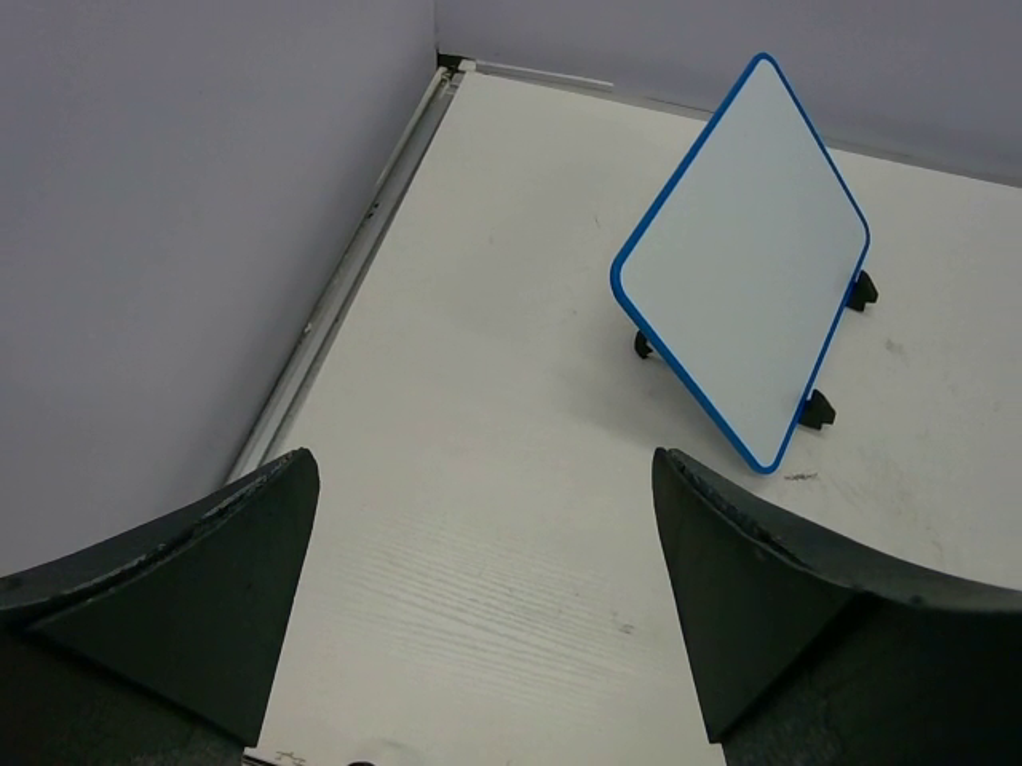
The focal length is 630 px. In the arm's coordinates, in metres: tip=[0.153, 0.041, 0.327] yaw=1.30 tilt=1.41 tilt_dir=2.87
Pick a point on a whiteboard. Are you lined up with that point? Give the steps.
Whiteboard: at (736, 272)
Spot straight below the gripper: (481, 651)
Gap right in the image ≈ 0.180 m
Gap up in the image ≈ 0.256 m
Image right, in the arm's axes = (cos(yaw), sin(yaw)) = (cos(1.30), sin(1.30)) = (0.267, 0.964)
Image up, in the arm's axes = (-sin(yaw), cos(yaw)) = (-0.964, 0.267)
Move = gap right * image right + gap up * image up = 0.180 * (0.267, 0.964) + 0.256 * (-0.964, 0.267) = (-0.199, 0.242) m
Target = tip + move = (0.153, 0.041) + (-0.199, 0.242) = (-0.046, 0.283) m
Distance to move = sqrt((-0.199)^2 + 0.242^2) = 0.313 m
Lined up (within 0.02 m)? 0.313 >= 0.02, so no
